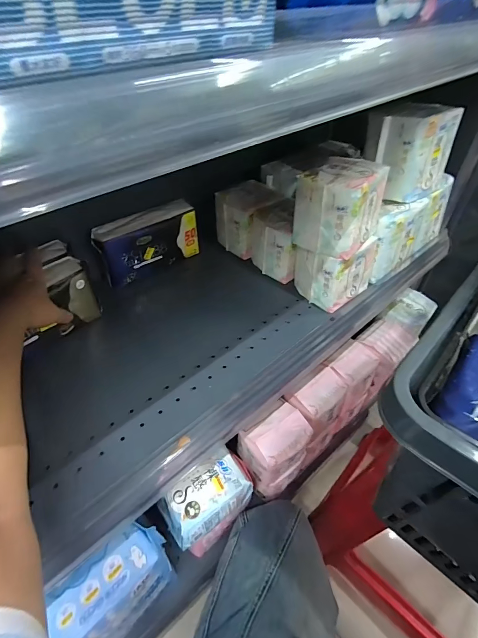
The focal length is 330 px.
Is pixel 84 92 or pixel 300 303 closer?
pixel 84 92

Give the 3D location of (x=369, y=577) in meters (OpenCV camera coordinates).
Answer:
(0.231, 0.457, 0.592)

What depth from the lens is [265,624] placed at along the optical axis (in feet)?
1.378

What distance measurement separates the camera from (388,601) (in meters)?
0.570

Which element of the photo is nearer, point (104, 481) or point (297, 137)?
point (104, 481)

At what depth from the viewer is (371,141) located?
1.648 ft

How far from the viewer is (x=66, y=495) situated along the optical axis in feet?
1.117

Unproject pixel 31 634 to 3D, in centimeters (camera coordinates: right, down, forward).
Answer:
(-10.6, 16.2, 17.2)

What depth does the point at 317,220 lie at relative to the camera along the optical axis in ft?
1.449

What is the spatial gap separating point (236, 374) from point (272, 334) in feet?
0.293

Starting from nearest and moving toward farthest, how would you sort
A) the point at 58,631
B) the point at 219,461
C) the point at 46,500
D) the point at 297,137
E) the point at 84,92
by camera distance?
the point at 84,92
the point at 46,500
the point at 58,631
the point at 219,461
the point at 297,137

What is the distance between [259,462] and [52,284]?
0.394 meters

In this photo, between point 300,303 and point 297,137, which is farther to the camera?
point 297,137

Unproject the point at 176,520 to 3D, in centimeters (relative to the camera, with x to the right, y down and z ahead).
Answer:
(-9.0, 28.7, 47.8)

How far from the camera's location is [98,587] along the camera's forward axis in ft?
1.319

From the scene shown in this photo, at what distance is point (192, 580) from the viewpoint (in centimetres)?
58.6

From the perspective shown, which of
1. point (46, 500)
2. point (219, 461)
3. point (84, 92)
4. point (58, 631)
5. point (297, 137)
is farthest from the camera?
point (297, 137)

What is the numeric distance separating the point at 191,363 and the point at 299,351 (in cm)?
15.1

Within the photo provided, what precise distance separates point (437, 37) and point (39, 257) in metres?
0.488

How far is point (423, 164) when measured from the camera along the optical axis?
492 mm

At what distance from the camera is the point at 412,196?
0.519 m

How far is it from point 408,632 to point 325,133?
0.974m

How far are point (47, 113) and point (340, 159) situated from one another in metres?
0.411
